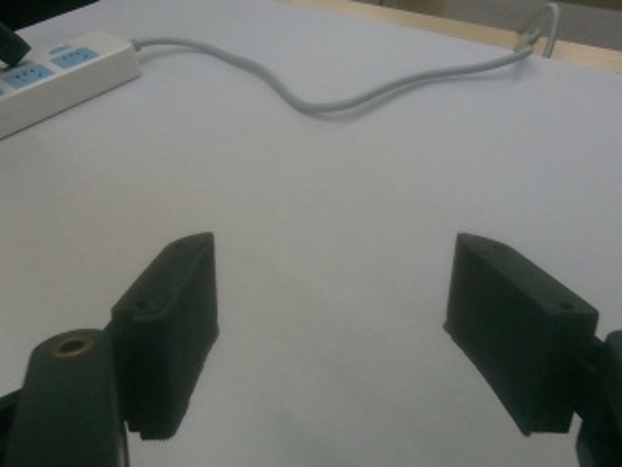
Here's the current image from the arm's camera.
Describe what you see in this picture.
Two dark gripper jaws are held open over a pale, mostly empty surface, with a white power strip and its grey cable toward the back.
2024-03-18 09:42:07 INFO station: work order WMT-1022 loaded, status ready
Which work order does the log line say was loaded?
WMT-1022
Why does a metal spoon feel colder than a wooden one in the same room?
Metal conducts heat away from your hand faster than wood does.
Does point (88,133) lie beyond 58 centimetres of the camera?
Nope.
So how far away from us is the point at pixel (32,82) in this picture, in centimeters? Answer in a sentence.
In camera coordinates, the point at pixel (32,82) has a depth of 32.9 centimetres.
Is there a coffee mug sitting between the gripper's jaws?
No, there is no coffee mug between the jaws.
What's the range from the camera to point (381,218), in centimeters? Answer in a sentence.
Along the camera's viewing axis, point (381,218) is 25.4 centimetres out.
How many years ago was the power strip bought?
The photo can't show when the power strip was bought.
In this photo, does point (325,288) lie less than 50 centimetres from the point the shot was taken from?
Yep.
